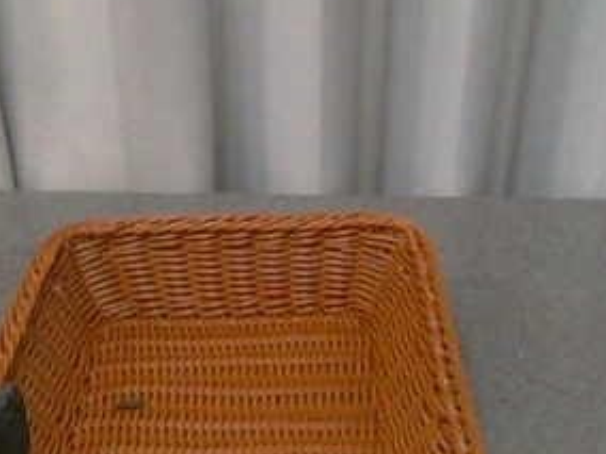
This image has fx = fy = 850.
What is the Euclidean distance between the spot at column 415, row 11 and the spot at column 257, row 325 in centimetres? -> 28.5 cm.
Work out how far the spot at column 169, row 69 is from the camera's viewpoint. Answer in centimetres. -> 66.6 cm.
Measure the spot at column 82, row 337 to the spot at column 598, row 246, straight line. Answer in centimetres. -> 38.8 cm.
